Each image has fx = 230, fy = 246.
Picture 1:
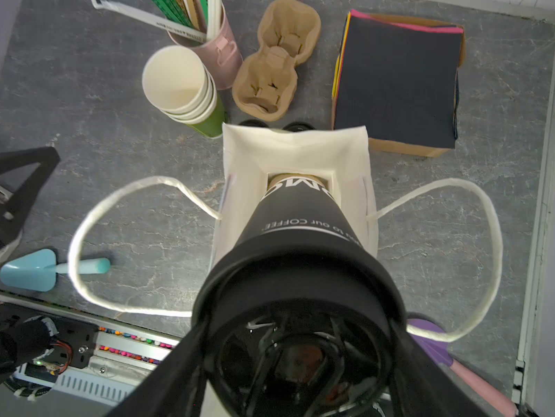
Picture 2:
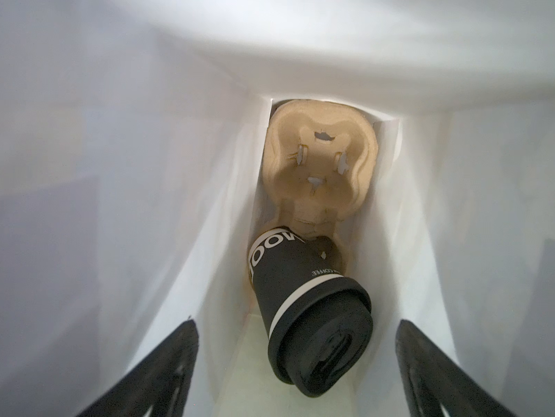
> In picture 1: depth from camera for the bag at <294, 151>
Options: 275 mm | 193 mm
193 mm
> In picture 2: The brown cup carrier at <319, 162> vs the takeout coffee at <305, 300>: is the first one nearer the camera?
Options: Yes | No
No
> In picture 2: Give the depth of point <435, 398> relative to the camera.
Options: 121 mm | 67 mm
67 mm
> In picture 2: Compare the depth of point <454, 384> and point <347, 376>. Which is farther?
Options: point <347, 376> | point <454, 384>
point <347, 376>
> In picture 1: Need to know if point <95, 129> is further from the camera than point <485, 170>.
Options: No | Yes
Yes
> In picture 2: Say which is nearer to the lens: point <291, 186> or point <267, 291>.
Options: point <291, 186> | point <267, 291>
point <267, 291>
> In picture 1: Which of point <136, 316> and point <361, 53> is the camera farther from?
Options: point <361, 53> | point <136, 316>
point <136, 316>
